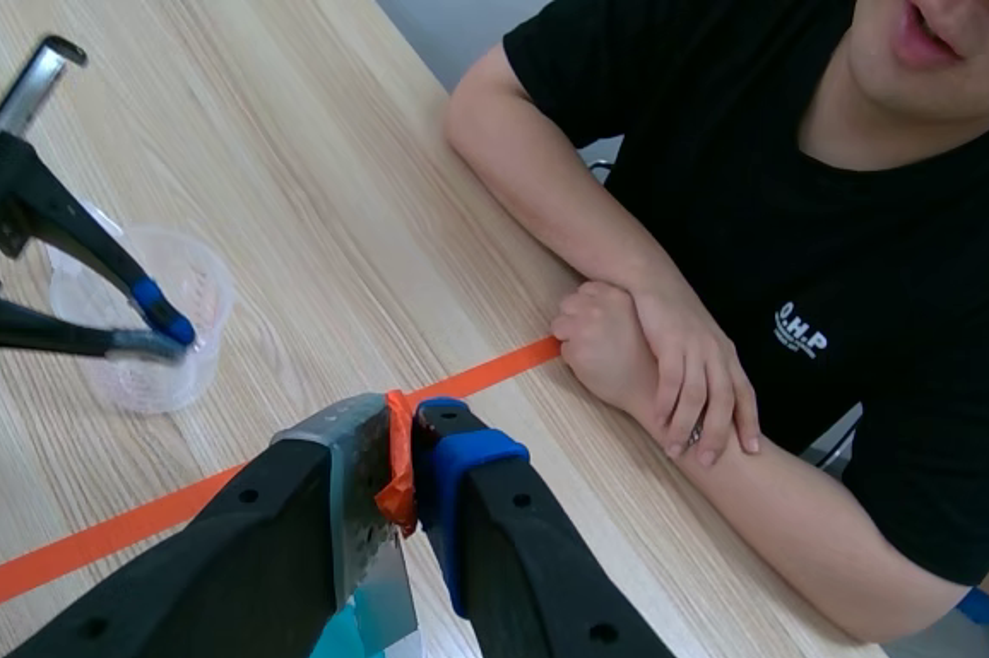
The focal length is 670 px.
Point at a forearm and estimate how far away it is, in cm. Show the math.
Pixel: (515, 149)
Opposite edges: (521, 223), (588, 170)
Apparent size = √((588 − 521)² + (223 − 170)²) = 85 px
Real size ≈ 7.4 cm
Depth = focal length × real size / apparent size = 670 × 7.4 / 85 = 58.3 cm
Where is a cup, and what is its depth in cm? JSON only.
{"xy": [189, 272], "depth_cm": 41.6}
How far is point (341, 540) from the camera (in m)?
0.107
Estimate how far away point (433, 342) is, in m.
0.535
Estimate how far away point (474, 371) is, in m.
0.536
